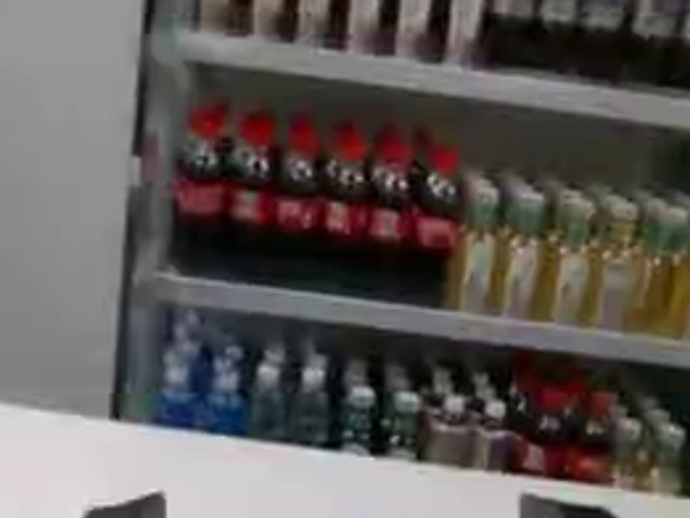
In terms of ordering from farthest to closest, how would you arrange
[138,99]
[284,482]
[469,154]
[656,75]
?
[469,154] → [656,75] → [138,99] → [284,482]

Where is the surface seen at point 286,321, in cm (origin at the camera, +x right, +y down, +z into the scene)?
(-10.7, 11.3, 156.7)

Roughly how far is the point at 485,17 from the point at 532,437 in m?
0.654

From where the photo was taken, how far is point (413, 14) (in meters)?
1.305

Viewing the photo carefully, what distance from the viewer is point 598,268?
4.481 feet

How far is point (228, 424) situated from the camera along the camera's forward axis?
4.472 feet

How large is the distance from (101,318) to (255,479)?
143.2 cm

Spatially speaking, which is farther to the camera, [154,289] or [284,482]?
[154,289]

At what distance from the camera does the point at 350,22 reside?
1.306 meters

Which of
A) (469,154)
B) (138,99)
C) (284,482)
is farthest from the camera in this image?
(469,154)

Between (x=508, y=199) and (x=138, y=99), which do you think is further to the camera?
(x=508, y=199)

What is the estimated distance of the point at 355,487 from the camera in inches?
23.16

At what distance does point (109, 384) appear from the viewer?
194.5cm

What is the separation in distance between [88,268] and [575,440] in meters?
1.091

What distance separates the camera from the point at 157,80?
1234 mm

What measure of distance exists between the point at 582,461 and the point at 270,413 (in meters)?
0.499

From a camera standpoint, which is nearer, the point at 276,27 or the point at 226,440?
the point at 226,440

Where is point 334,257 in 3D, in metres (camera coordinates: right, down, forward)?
(-0.019, -0.001, 1.361)

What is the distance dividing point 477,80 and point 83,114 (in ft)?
3.034

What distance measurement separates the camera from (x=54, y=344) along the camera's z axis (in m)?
1.936

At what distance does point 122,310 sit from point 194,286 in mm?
130

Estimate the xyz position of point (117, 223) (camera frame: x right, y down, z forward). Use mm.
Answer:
(-495, -76, 1872)

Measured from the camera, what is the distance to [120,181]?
185.9 centimetres
